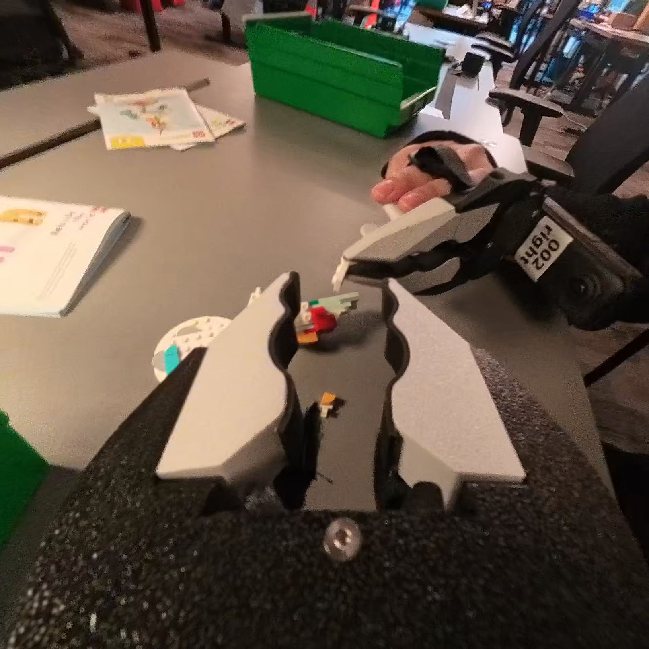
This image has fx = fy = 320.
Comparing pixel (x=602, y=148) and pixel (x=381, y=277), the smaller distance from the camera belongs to pixel (x=381, y=277).
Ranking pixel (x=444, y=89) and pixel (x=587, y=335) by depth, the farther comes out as pixel (x=587, y=335).
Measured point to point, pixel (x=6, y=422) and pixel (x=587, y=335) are 176.3 cm apart.
